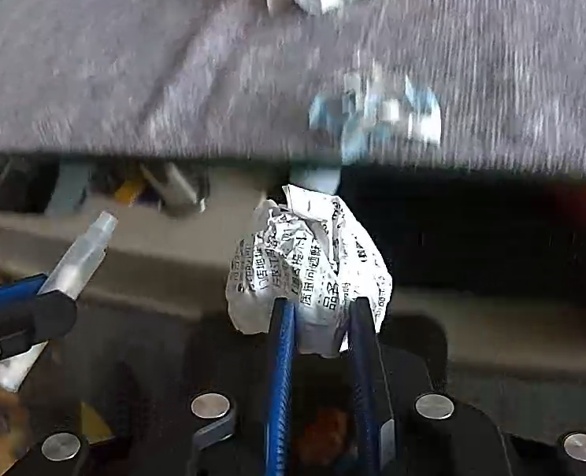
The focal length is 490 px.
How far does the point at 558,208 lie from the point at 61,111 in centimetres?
38.2

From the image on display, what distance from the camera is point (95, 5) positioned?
396 millimetres

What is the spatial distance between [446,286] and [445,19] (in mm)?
193

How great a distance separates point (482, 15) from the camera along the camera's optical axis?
0.233m

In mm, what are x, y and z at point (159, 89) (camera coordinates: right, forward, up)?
(-82, 279, 90)

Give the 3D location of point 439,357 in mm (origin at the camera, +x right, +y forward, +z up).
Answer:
(95, 302, -80)

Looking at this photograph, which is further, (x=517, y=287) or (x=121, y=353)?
(x=121, y=353)

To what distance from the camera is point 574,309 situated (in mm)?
432

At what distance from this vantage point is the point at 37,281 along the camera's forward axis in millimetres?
177

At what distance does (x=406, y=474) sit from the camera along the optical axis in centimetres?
7.0

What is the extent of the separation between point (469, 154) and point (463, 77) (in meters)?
0.050

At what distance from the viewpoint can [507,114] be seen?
19.3 cm

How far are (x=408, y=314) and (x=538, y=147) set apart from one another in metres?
0.172

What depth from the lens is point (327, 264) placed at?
124 mm

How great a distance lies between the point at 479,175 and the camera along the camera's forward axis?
0.189m

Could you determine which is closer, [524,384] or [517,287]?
[517,287]

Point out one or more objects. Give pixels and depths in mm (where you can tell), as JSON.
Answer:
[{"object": "crumpled printed paper wad", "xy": [308, 261], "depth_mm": 124}, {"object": "clear blue-tinted wrapper", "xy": [376, 112]}]

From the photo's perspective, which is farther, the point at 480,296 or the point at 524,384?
the point at 524,384
